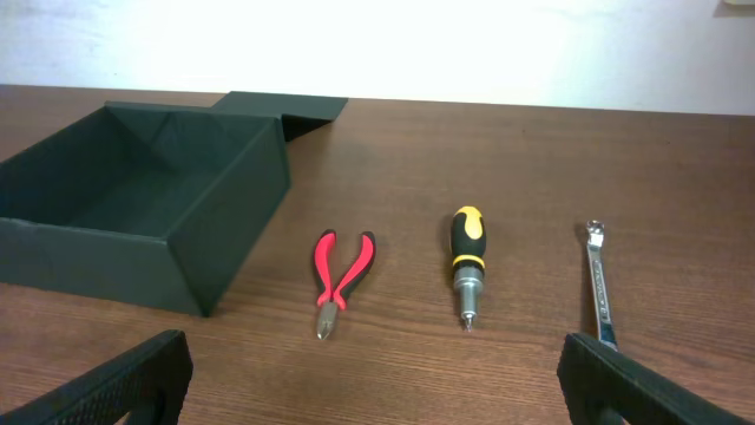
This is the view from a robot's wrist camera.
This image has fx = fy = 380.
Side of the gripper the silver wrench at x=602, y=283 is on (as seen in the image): right
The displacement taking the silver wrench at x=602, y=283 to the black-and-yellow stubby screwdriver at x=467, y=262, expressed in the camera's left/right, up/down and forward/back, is 11.0 cm to the left, 1.8 cm up and 0.7 cm back.
